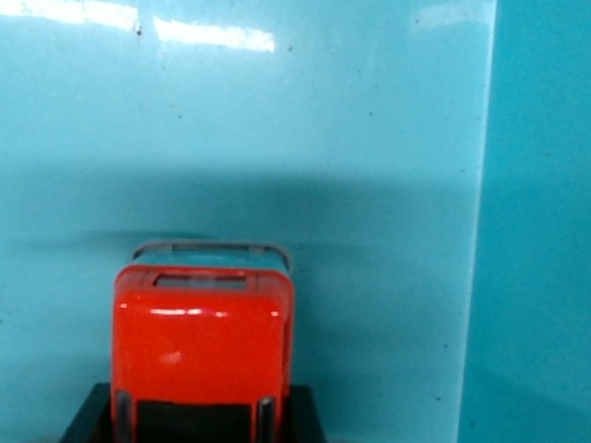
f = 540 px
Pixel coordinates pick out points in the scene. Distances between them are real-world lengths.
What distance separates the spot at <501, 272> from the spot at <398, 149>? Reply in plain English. The segment joining the spot at <501, 272> and the spot at <398, 149> has a length of 5.5 cm.
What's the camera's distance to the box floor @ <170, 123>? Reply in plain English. Relative to the camera, the box floor @ <170, 123> sits at a depth of 18.0 cm.
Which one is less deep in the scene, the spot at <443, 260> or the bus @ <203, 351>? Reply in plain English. Weighing the spot at <443, 260> against the bus @ <203, 351> for camera distance, the nearer is the bus @ <203, 351>.
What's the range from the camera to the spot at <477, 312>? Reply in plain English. As far as I can tell, the spot at <477, 312> is 20.5 cm from the camera.
